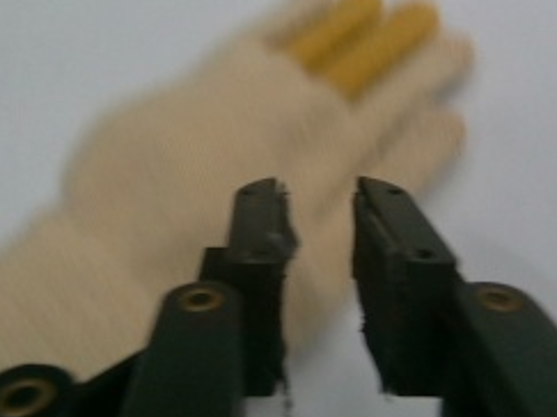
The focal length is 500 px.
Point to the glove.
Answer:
(191, 159)

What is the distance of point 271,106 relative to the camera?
17.1 centimetres

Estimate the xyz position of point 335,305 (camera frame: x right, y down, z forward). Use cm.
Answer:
(1.6, 2.7, 14.1)

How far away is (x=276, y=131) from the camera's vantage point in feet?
0.548

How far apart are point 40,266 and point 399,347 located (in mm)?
123

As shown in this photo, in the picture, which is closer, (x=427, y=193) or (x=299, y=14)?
(x=427, y=193)

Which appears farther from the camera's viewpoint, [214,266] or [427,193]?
[427,193]

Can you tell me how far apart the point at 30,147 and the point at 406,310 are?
0.537 ft

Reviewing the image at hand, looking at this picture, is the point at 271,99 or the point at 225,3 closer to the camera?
the point at 271,99

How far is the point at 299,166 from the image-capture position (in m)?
0.164

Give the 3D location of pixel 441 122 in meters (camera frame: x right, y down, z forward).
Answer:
(0.058, -0.031, 0.178)

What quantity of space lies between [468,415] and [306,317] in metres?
0.072

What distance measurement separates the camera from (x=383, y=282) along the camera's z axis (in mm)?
80

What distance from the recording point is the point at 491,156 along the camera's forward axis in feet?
0.571

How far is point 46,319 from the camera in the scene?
0.454ft

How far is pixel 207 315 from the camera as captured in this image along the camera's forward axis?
69 millimetres

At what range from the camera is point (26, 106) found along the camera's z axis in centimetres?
19.8

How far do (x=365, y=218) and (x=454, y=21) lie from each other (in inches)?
6.11
